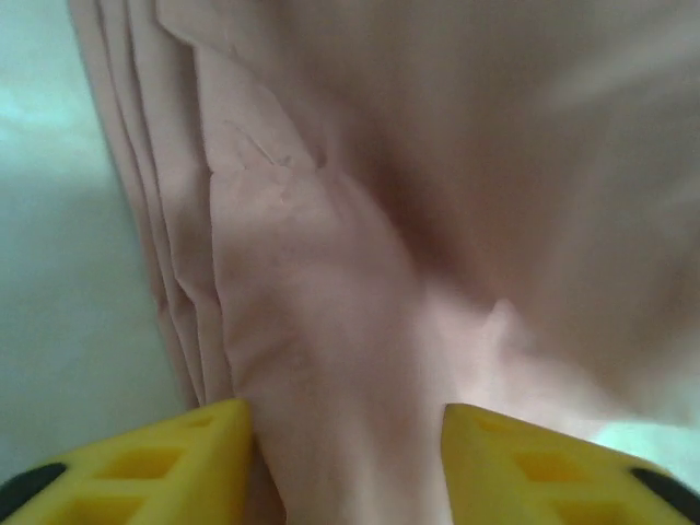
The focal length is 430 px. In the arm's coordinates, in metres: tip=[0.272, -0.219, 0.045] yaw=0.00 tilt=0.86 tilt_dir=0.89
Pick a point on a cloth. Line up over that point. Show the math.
Cloth: pixel (417, 207)
Spot straight below the gripper: (308, 413)
Gap right in the picture ≈ 0.038 m
Gap up in the picture ≈ 0.060 m
Picture right, in the arm's axes = (cos(yaw), sin(yaw)) = (cos(0.00), sin(0.00)) = (1.000, 0.000)
Picture up, in the arm's axes = (-sin(yaw), cos(yaw)) = (0.000, 1.000)
Move = gap right × picture right + gap up × picture up = 0.038 × (1.000, 0.000) + 0.060 × (0.000, 1.000) = (0.038, 0.060) m
New position = tip + move = (0.272, -0.219) + (0.038, 0.060) = (0.310, -0.159) m
Length of the move = √(0.038² + 0.060²) = 0.071 m
Lined up to begin with (within 0.02 m)? 0.071 ≥ 0.02, so no
